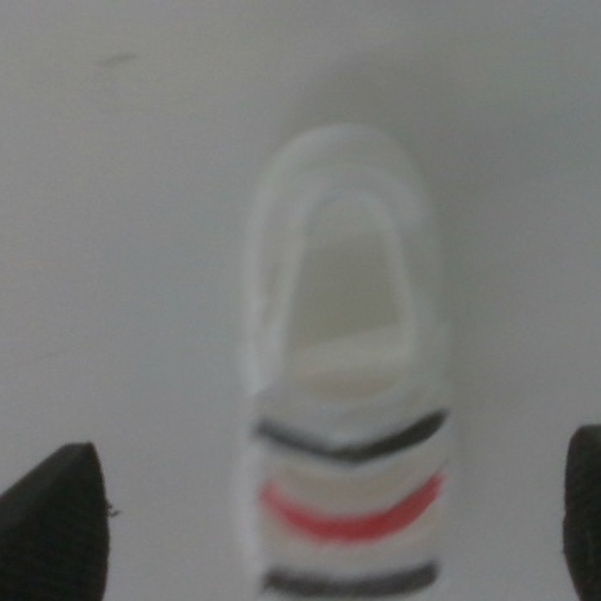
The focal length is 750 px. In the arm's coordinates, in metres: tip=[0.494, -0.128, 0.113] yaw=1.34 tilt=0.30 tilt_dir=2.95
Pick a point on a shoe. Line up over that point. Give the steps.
Shoe: pixel (344, 341)
Where the gripper would land: (342, 385)
Gap right in the image ≈ 0.001 m
Gap up in the image ≈ 0.012 m
Image right, in the arm's axes = (cos(yaw), sin(yaw)) = (cos(1.34), sin(1.34)) = (0.229, 0.973)
Image up, in the arm's axes = (-sin(yaw), cos(yaw)) = (-0.973, 0.229)
Move = gap right * image right + gap up * image up = 0.001 * (0.229, 0.973) + 0.012 * (-0.973, 0.229) = (-0.011, 0.004) m
Goal = tip + move = (0.494, -0.128) + (-0.011, 0.004) = (0.483, -0.124) m
Length of the move = sqrt((-0.011)^2 + 0.004^2) = 0.012 m
Lined up before moving (within 0.02 m)? 0.012 < 0.02, so yes
